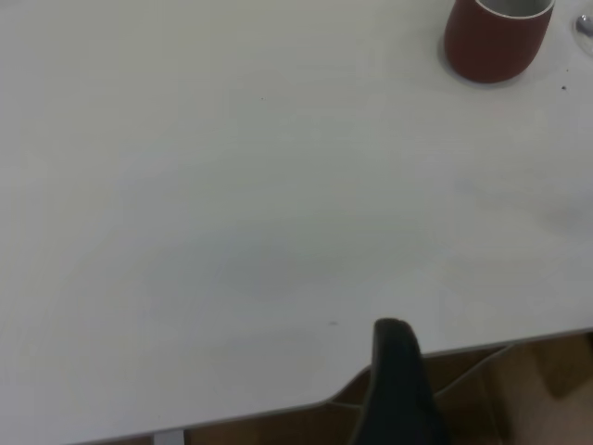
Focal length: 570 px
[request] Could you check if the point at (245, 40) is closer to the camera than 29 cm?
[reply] No.
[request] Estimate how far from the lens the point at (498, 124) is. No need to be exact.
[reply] Along the camera's viewing axis, the point at (498, 124) is 55 cm out.
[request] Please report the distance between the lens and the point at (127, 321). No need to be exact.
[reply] The range from the camera to the point at (127, 321) is 46 cm.
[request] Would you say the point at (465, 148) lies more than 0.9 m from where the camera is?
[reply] No.
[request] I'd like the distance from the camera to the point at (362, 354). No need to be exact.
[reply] From the lens, the point at (362, 354) is about 11 cm away.
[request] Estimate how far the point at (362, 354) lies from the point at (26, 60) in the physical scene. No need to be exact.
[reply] Measured point to point, the point at (26, 60) and the point at (362, 354) are 58 cm apart.
